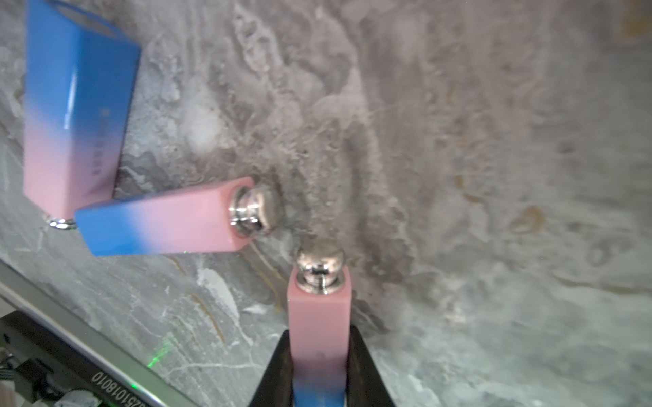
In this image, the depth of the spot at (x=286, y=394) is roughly 6.8 cm.
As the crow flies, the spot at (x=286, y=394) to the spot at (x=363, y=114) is 8.0 cm.
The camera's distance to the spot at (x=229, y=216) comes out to 6.9 cm.
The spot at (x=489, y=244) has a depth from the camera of 6.7 cm.
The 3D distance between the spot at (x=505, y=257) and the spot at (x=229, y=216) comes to 8.3 cm.
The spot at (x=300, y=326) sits 7.2 cm from the camera.
